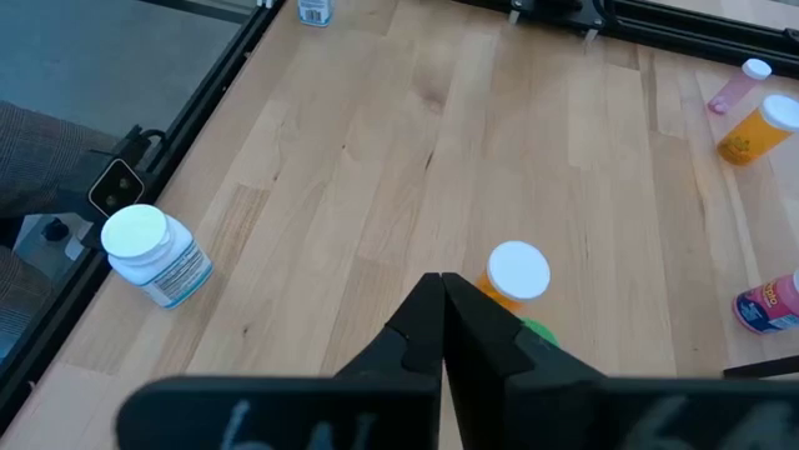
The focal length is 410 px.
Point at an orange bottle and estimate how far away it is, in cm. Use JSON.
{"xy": [767, 126], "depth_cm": 41.0}
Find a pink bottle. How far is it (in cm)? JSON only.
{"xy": [755, 70], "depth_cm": 44.3}
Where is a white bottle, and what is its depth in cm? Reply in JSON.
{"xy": [159, 260], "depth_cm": 26.6}
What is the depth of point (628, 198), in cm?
41.5
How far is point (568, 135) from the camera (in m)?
0.451
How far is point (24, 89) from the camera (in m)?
1.368
